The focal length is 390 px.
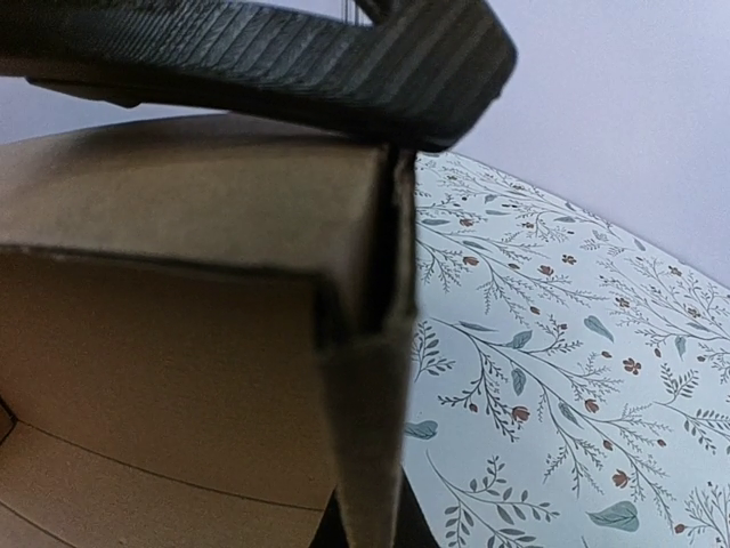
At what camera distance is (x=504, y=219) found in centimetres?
41.9

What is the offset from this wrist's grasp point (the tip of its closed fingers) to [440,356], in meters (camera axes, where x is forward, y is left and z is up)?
(0.164, -0.049, -0.005)

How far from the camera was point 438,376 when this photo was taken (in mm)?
243

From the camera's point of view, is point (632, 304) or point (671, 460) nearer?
point (671, 460)

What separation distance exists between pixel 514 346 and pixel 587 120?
0.333 meters

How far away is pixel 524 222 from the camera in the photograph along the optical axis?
417 mm

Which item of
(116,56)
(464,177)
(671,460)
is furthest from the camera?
(464,177)

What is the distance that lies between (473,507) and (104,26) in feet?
0.724

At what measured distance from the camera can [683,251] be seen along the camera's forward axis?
0.361 meters

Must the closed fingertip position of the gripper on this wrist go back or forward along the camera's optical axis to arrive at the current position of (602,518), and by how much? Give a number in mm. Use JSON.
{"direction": "forward", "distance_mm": 61}

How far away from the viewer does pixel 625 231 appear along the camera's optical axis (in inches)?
16.23

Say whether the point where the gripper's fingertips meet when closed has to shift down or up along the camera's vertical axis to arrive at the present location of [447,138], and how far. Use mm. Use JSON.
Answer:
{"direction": "up", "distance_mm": 68}

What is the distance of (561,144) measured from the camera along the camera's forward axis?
45.3cm

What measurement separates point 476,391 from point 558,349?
7.8 cm

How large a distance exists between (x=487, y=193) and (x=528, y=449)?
0.353m

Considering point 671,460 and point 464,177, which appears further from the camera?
point 464,177

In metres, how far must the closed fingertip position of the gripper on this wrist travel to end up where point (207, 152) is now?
0.085

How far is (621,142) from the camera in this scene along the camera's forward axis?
386 mm

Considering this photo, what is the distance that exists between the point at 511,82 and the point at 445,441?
0.478 m

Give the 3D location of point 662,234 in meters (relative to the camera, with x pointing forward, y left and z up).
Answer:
(0.380, -0.362, 0.045)

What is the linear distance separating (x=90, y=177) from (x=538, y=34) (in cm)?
53.7

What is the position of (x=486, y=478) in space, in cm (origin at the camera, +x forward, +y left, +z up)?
(18.3, -6.5, -11.2)

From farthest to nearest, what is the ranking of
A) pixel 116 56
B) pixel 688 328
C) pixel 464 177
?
pixel 464 177, pixel 688 328, pixel 116 56

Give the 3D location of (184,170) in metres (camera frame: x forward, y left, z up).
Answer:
(0.053, 0.027, 0.015)

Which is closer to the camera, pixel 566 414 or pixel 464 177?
pixel 566 414

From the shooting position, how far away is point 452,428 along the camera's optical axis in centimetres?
21.1

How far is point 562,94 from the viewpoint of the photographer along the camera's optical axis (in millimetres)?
423
